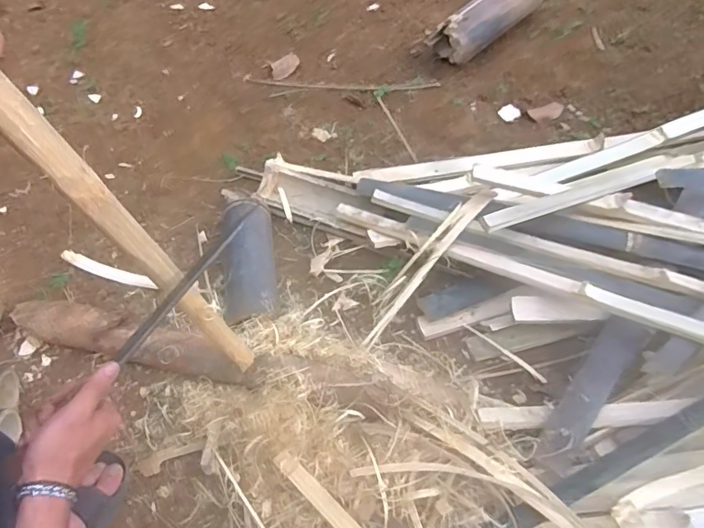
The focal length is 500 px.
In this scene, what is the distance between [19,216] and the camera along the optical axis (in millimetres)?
887

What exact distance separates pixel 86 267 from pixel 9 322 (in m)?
0.156

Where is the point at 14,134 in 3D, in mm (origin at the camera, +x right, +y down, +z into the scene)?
(-218, -84, 292)

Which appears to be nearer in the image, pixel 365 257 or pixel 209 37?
pixel 365 257

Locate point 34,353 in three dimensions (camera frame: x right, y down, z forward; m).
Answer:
(-0.511, 0.145, 0.728)

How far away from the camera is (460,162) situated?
3.536 feet

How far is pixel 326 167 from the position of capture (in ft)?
3.489

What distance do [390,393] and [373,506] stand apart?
159 millimetres

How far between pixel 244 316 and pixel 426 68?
2.681 ft

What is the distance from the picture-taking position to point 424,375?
810mm

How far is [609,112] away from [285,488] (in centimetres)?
109.6

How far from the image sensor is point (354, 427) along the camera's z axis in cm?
71.8

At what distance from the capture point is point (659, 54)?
4.505ft

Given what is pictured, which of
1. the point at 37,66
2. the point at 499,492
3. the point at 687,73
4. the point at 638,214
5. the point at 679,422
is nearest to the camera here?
the point at 499,492

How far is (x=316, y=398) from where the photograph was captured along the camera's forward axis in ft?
2.394

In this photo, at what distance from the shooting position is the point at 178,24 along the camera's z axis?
1289mm

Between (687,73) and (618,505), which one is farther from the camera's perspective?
(687,73)

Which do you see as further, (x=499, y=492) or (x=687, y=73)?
(x=687, y=73)

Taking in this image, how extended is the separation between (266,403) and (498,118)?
858 millimetres

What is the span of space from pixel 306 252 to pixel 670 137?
30.32 inches

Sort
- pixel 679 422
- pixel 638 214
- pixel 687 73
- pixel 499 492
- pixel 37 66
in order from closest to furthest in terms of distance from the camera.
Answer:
pixel 499 492 → pixel 679 422 → pixel 638 214 → pixel 37 66 → pixel 687 73

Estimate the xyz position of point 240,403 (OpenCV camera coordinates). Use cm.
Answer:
(-16.6, 20.5, 71.7)

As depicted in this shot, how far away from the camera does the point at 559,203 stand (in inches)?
34.77
